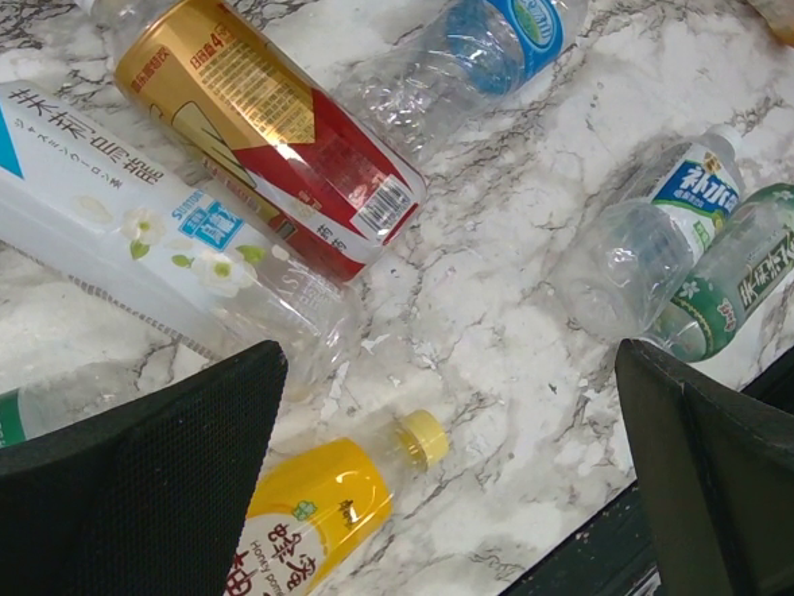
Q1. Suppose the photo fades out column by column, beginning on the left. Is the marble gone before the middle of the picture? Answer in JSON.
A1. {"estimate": "no"}

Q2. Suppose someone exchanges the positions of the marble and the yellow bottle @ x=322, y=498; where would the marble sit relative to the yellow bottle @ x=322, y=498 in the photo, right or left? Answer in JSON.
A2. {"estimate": "left"}

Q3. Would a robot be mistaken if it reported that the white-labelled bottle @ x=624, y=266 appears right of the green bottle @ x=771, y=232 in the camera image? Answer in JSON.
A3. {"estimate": "yes"}

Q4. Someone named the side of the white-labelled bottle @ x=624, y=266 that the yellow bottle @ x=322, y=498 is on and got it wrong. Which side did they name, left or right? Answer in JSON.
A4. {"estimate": "right"}

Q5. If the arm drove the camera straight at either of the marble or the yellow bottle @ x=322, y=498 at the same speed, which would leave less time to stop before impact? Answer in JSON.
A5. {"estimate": "the yellow bottle"}

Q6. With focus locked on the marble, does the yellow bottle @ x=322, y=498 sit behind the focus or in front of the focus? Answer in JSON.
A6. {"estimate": "in front of the focus"}

